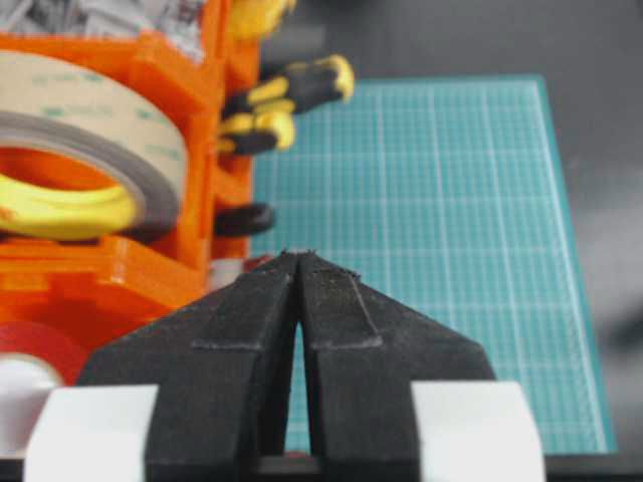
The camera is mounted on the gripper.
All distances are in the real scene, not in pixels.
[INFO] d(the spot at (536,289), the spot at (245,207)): 10.7 in
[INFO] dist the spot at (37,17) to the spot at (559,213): 16.8 in
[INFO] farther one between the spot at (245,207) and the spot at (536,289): the spot at (536,289)
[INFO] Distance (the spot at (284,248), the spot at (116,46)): 11.4 in
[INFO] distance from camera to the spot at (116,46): 11.0 in
